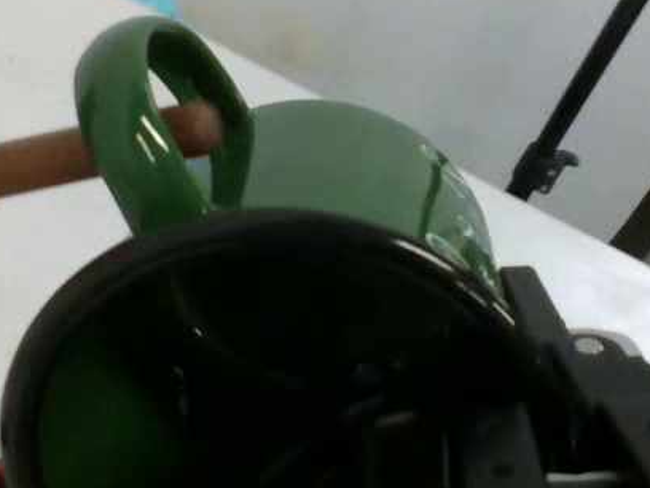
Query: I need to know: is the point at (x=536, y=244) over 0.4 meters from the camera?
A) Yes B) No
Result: A
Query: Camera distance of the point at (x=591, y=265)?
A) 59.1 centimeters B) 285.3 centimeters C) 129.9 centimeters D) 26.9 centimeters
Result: A
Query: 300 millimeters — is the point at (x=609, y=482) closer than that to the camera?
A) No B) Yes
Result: B
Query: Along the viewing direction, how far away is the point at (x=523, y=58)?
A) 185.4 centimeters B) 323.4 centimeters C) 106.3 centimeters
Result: C
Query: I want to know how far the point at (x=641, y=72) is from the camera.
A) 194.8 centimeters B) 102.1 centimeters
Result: B
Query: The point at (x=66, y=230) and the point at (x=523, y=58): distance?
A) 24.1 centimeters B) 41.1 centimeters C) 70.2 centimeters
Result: C
